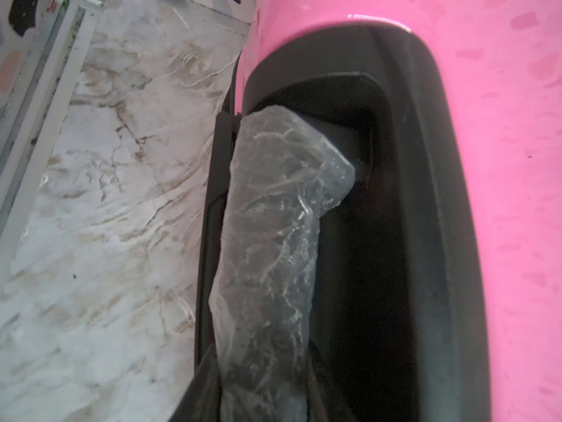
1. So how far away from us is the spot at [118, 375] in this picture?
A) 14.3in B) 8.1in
B
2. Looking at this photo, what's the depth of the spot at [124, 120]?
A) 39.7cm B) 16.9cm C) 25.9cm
C
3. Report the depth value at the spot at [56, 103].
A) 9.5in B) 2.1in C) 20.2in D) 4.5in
A
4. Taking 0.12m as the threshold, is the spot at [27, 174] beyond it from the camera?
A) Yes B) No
A
